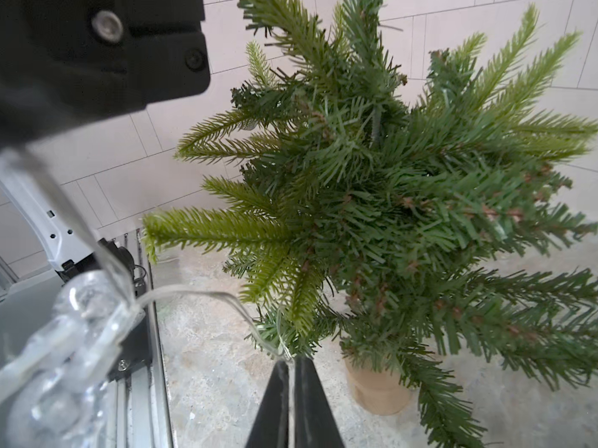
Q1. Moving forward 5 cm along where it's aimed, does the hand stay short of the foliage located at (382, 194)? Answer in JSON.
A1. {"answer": true}

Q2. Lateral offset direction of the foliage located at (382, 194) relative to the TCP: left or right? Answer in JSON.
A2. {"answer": "right"}

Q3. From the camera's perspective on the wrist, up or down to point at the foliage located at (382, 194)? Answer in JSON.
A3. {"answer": "up"}

